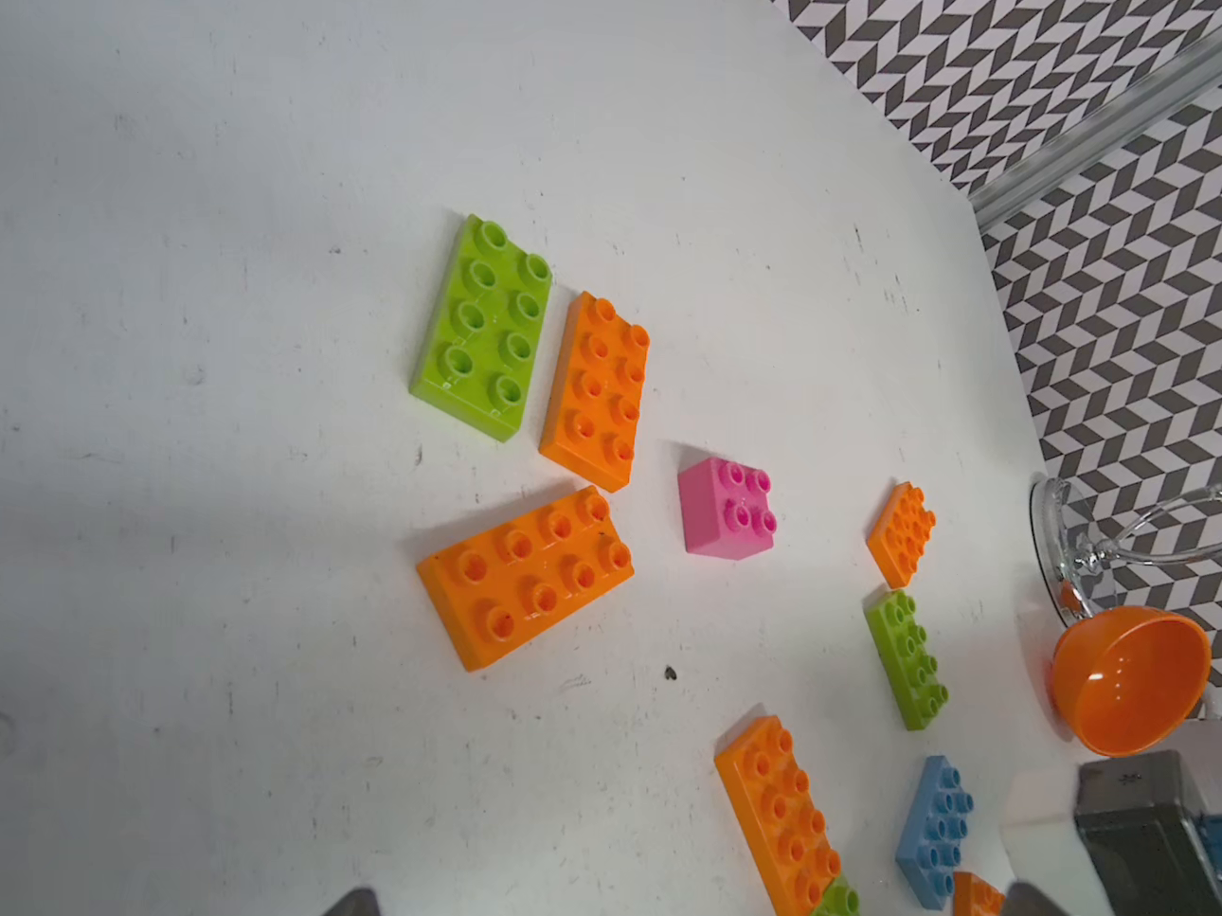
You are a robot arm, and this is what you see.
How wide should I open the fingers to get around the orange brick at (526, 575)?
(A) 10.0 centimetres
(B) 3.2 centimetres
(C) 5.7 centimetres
B
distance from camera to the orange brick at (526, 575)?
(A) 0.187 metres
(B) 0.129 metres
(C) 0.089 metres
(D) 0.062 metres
A
